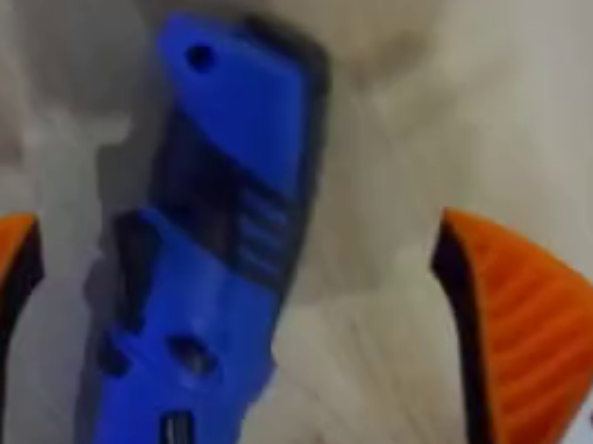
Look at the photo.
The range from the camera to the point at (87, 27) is 20 cm.
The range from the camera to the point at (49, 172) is 22 cm.
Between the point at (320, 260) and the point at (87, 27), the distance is 11 cm.
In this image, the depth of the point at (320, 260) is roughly 27 cm.
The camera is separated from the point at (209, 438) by 23 cm.
